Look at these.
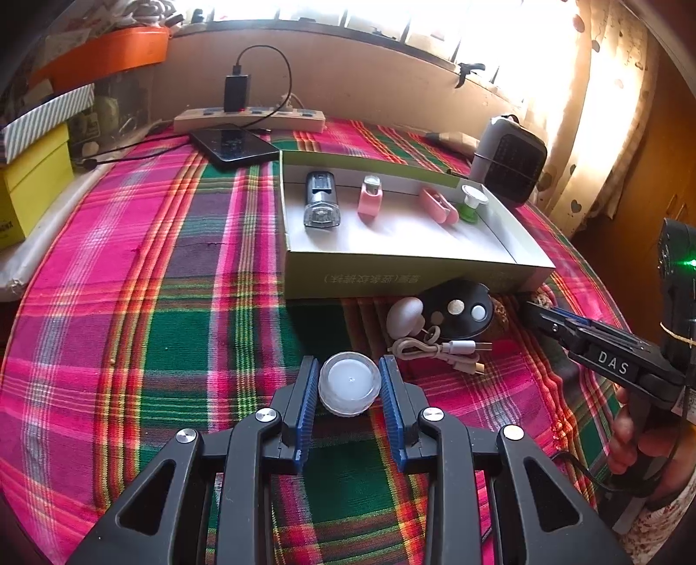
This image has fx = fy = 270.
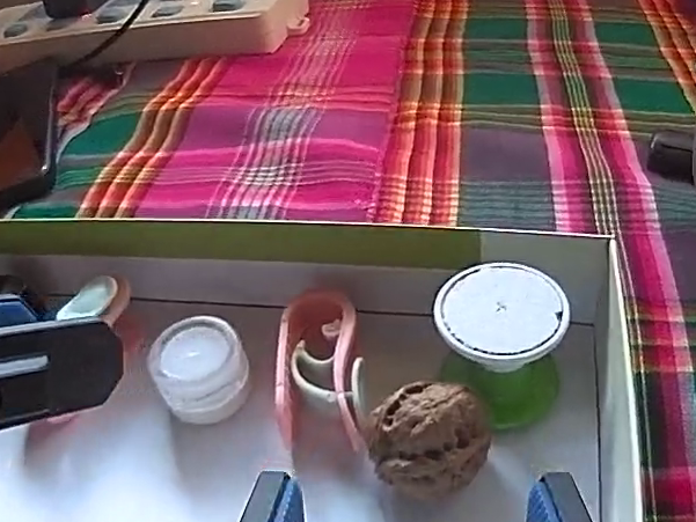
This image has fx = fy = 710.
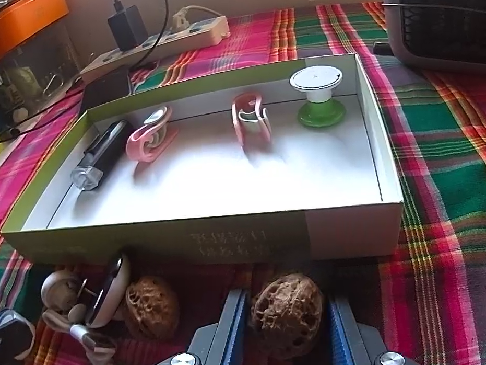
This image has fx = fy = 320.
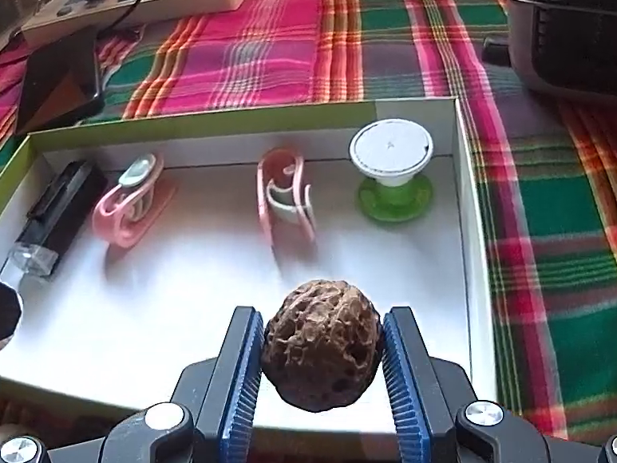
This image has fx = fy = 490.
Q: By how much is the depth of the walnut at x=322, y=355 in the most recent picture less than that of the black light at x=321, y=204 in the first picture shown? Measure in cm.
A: 8.2cm
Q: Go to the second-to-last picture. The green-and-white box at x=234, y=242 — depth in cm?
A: 13.6cm
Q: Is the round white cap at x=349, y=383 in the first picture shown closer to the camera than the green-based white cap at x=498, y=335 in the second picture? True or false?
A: True
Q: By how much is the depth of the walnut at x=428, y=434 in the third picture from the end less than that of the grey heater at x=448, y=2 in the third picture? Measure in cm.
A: 2.6cm
